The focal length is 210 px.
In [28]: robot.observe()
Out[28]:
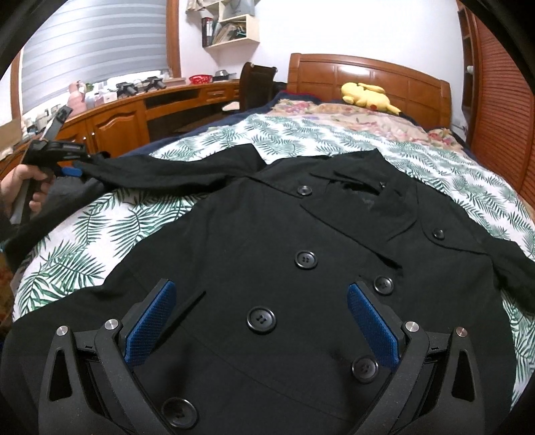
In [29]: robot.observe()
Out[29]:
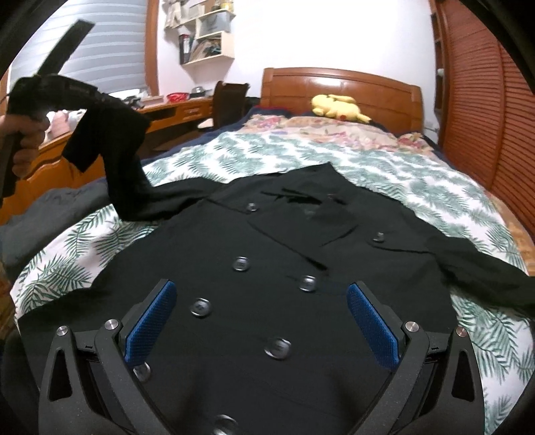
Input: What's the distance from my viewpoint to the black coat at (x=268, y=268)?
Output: 25.5 cm
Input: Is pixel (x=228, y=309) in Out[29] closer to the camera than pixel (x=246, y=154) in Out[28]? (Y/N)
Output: Y
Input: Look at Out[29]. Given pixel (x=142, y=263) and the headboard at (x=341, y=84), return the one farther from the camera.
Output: the headboard at (x=341, y=84)
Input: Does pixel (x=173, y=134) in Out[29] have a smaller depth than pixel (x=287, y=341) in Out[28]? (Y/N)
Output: N
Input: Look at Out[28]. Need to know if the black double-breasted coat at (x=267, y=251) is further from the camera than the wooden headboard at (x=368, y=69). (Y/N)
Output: N
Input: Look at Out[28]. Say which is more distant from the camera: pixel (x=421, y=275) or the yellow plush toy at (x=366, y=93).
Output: the yellow plush toy at (x=366, y=93)
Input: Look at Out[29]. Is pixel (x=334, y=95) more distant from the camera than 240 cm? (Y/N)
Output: N
